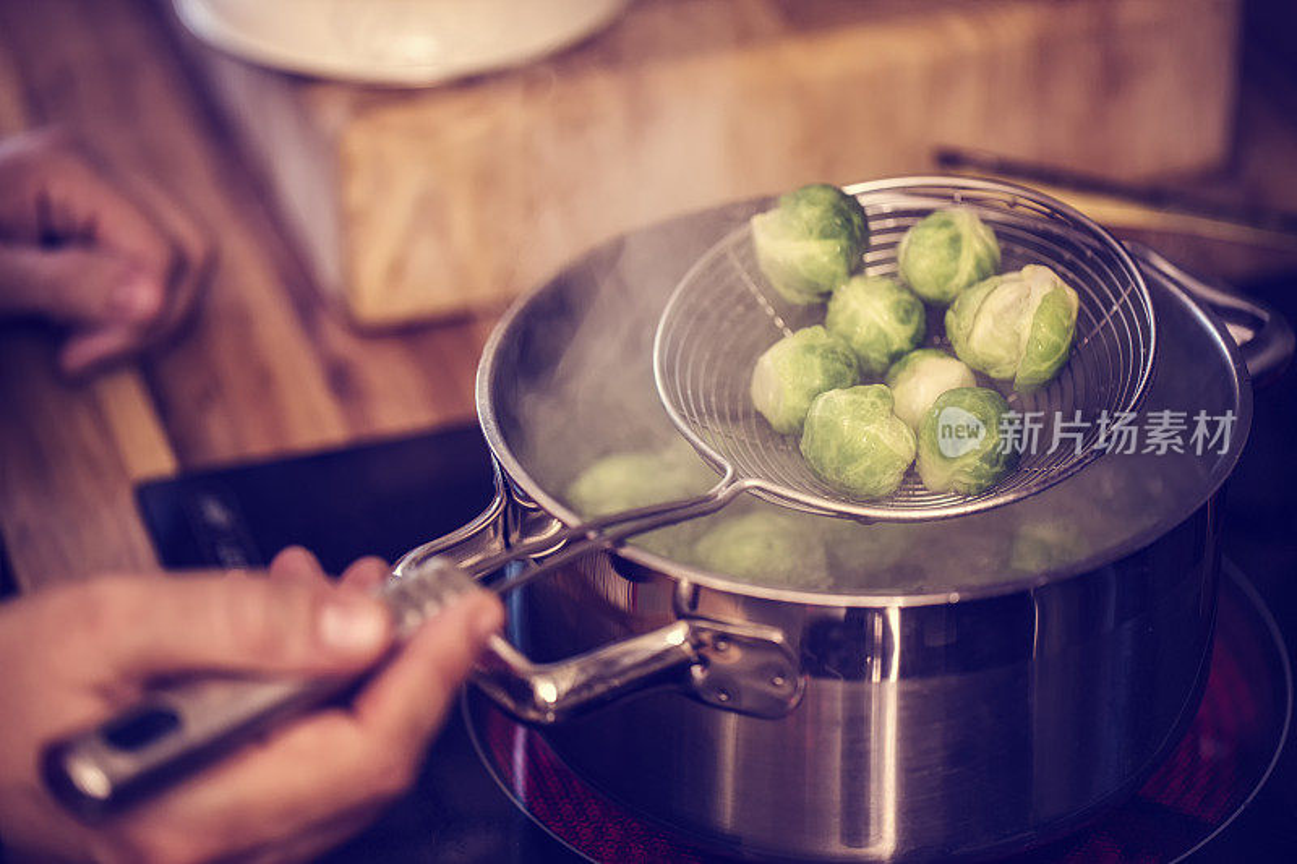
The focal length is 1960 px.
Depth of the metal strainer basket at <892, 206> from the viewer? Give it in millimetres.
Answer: 621 millimetres.
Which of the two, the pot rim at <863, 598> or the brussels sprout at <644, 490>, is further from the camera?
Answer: The brussels sprout.
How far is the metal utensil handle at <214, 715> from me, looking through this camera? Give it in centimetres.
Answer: 42.0 centimetres.
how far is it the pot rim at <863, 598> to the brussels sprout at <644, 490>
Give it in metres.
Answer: 0.141 metres.
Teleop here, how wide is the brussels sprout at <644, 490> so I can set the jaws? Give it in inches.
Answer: 1.1 inches.
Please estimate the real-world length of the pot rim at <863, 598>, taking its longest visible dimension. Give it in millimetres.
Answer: 172 millimetres.
